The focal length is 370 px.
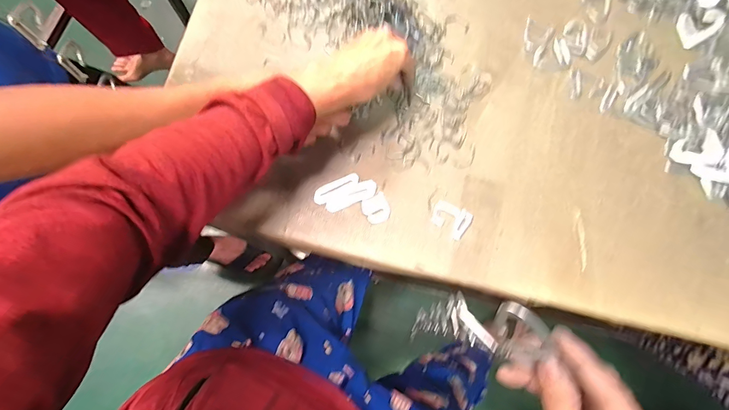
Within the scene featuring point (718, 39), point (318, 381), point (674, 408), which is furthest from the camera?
point (674, 408)

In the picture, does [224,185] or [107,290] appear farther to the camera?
[224,185]

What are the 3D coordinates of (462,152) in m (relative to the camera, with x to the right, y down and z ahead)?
(0.116, -0.063, 0.445)

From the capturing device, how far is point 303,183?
442 millimetres

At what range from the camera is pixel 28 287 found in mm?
177

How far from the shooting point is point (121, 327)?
111.3 cm

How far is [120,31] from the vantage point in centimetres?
105.7

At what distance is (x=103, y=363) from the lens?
43.02 inches

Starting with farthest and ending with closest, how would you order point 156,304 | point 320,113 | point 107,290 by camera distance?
point 156,304 > point 320,113 > point 107,290

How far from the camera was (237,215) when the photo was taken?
1.402ft

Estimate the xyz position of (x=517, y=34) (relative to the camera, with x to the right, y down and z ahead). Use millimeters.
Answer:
(197, -219, 480)

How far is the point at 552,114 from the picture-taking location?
1.497ft

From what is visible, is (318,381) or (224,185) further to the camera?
(318,381)

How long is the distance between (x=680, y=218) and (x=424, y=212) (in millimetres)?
292

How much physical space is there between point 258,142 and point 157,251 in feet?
0.39

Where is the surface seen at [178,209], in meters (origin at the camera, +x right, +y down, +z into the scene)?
(-0.150, 0.003, 0.302)

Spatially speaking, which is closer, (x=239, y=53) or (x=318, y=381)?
(x=318, y=381)

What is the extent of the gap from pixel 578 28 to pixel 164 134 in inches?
19.81

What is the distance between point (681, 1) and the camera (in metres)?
0.48

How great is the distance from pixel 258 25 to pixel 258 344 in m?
0.41

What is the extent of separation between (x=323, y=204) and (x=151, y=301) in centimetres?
99.1

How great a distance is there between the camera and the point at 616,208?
1.418 ft
